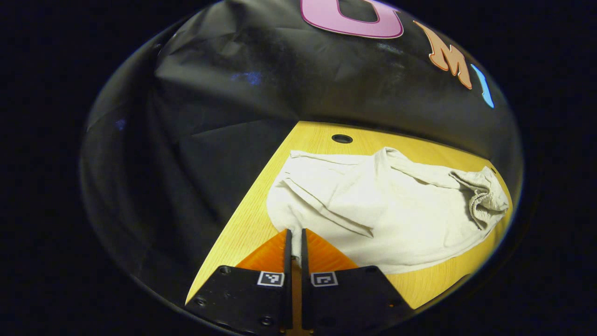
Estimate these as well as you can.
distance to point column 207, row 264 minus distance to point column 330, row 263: 2 centimeters
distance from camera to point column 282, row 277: 6 centimeters
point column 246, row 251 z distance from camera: 13 centimeters
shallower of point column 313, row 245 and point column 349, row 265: point column 349, row 265
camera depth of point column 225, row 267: 6 centimeters
